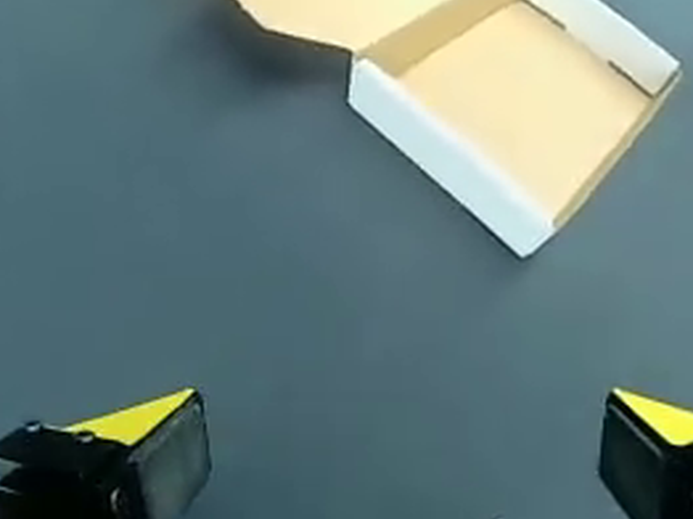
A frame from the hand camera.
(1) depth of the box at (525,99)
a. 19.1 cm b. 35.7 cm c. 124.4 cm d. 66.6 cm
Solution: b. 35.7 cm
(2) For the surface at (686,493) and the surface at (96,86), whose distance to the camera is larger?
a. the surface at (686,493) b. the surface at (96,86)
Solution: b. the surface at (96,86)
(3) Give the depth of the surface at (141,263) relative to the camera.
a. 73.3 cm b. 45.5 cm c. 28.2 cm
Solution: c. 28.2 cm
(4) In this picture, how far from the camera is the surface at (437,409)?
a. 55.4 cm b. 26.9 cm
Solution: b. 26.9 cm
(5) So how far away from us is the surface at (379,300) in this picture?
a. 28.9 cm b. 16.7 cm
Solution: a. 28.9 cm
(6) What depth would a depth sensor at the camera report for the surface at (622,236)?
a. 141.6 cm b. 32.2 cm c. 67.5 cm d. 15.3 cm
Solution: b. 32.2 cm
